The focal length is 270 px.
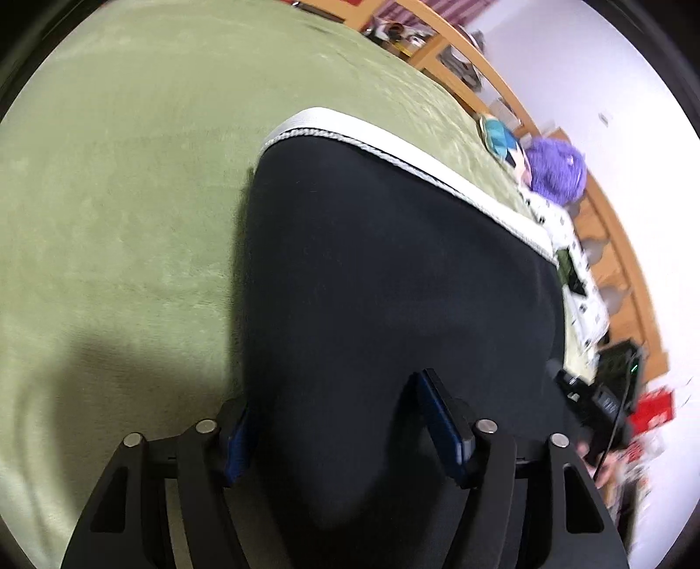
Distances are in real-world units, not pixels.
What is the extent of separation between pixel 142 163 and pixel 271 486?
16.9 cm

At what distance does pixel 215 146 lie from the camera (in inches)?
5.27

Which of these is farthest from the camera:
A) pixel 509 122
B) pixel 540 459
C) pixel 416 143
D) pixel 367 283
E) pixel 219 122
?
pixel 509 122

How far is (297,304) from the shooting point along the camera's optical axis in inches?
3.75

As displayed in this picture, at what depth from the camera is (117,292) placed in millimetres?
81

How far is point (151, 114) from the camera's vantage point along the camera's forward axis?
112mm

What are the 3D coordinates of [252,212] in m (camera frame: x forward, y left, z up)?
(0.114, 0.043, 0.042)

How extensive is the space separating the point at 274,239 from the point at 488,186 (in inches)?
21.85

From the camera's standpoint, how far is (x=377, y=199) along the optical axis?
129 mm

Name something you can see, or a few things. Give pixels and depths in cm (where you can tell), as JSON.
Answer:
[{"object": "patterned pillow", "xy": [499, 135], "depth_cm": 76.8}, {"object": "purple plush toy", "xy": [556, 171], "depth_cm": 84.2}, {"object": "white band", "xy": [393, 145]}, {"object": "green blanket", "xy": [109, 197]}, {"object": "wooden bed rail", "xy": [494, 83]}]

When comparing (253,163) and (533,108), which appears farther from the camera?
(533,108)

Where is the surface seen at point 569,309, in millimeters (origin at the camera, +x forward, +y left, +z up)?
(643, -707, -17)

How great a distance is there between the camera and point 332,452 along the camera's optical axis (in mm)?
85

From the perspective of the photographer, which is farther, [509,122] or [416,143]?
[509,122]

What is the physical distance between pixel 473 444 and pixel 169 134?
215 mm

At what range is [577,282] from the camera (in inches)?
26.89

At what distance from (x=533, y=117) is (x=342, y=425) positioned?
189.2 centimetres

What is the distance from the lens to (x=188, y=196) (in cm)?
11.5
